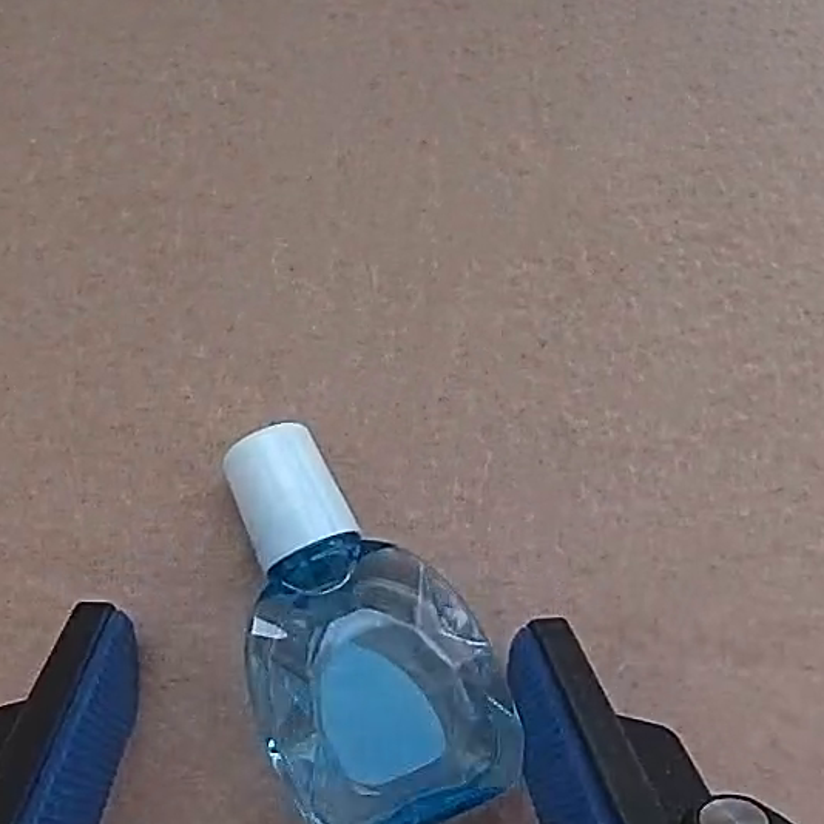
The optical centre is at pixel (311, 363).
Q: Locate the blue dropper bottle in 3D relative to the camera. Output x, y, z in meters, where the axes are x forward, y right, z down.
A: (0.108, 0.007, 0.038)
